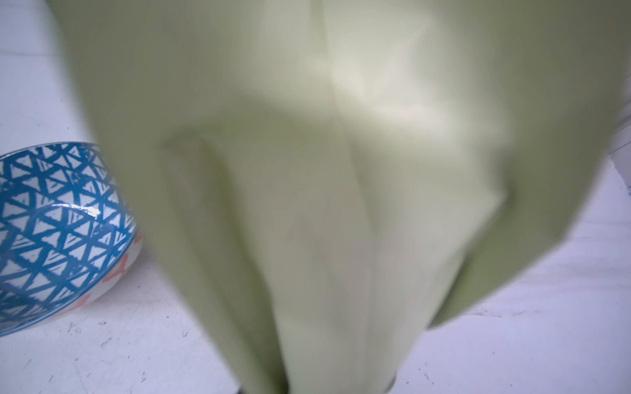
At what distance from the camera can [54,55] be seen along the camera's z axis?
29.1 centimetres

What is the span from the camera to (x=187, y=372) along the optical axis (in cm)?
14.7

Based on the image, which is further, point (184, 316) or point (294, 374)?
point (184, 316)

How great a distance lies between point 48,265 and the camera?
15.3 centimetres

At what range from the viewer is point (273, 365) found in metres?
0.065

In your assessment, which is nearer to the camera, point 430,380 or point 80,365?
point 80,365

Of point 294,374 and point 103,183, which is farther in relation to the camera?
point 103,183

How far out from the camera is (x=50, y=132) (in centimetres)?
22.8

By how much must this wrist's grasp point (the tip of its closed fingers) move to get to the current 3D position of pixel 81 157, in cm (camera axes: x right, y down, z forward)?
(-16.9, -7.8, 6.9)

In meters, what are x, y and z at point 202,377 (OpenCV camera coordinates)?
(-0.069, 0.112, 0.147)

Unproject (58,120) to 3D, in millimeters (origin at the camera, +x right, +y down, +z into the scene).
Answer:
(-268, -77, 238)

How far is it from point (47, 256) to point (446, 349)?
30.8cm

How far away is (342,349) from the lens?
98 millimetres

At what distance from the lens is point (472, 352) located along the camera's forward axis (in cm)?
18.1

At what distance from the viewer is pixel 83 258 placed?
16.0cm

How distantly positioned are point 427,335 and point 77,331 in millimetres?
259

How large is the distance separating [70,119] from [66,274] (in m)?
0.183

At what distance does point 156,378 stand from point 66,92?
0.315 meters

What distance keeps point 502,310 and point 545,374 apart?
47 mm

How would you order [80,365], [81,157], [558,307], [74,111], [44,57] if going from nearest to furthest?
[80,365]
[81,157]
[558,307]
[74,111]
[44,57]

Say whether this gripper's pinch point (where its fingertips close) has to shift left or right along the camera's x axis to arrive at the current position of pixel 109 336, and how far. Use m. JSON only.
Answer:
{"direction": "left", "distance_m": 0.135}

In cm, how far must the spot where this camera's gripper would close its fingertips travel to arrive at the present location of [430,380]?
14.0

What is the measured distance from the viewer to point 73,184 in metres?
0.167

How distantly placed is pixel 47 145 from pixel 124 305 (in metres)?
0.118

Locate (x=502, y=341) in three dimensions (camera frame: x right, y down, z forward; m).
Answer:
(0.168, 0.115, 0.189)

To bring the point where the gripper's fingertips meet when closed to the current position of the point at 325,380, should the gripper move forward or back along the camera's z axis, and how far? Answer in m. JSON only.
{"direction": "back", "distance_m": 0.035}

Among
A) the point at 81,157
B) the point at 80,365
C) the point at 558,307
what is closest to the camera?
the point at 80,365
